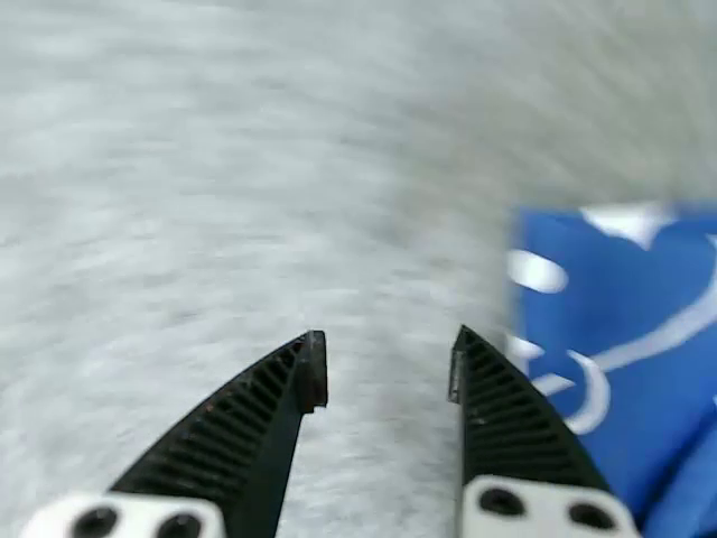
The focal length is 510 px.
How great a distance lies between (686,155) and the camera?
0.490 feet

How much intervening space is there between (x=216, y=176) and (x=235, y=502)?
10.1cm

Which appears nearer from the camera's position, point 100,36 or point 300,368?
point 300,368

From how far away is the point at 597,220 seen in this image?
151 mm

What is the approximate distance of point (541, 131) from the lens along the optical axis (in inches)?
5.84

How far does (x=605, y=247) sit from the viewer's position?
152mm

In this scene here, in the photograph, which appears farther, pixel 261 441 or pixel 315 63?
pixel 315 63

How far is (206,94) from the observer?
0.147 m

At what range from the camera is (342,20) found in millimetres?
140

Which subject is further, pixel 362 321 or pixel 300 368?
pixel 362 321

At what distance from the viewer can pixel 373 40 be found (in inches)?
5.56

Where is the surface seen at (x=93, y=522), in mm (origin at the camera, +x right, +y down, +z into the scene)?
(-36, 37, 73)

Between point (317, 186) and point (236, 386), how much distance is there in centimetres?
7.0

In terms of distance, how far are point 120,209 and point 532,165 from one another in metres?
0.127

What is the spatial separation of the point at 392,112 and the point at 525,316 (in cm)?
7.7

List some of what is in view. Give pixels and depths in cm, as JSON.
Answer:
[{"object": "blue shirt", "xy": [627, 337], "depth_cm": 15.8}]

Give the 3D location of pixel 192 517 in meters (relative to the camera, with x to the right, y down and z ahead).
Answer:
(-0.022, 0.036, 0.073)

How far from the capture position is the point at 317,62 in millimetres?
143
